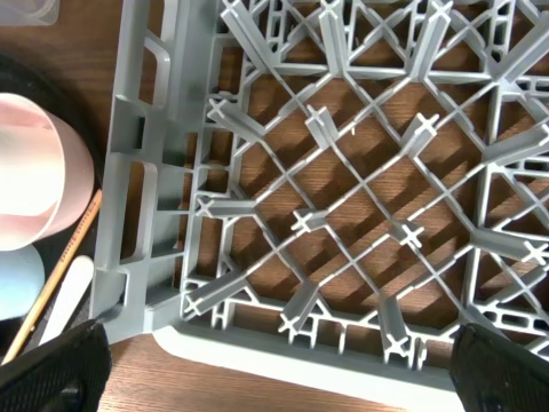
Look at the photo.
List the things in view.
grey dish rack, pink bowl, pale blue item, wooden stick, white handle, dark round tray, clear container, gripper fingers, wooden surface
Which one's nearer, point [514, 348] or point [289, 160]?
point [514, 348]
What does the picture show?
A grey plastic dish rack on a wooden surface, with a pink bowl and a few other items to its left and black gripper fingers at the bottom corners.
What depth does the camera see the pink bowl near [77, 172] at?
about 291 millimeters
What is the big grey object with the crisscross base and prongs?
a dish rack
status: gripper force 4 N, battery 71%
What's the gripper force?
4 N
